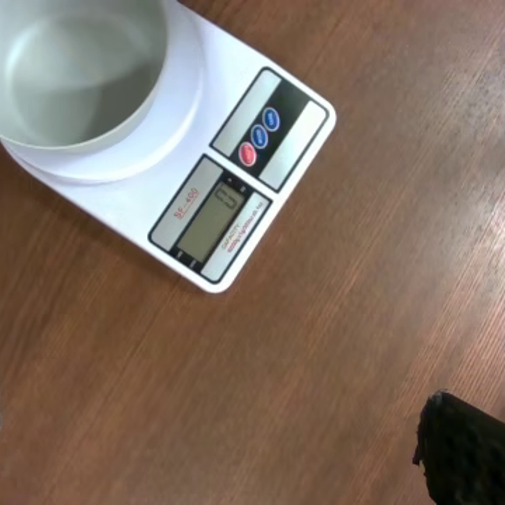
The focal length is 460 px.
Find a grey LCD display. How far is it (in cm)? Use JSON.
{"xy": [225, 202], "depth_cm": 29.9}
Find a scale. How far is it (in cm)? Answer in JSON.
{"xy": [188, 187], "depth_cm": 29.7}
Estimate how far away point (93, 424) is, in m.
0.301
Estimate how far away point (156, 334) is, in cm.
30.8
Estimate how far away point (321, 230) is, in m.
0.316
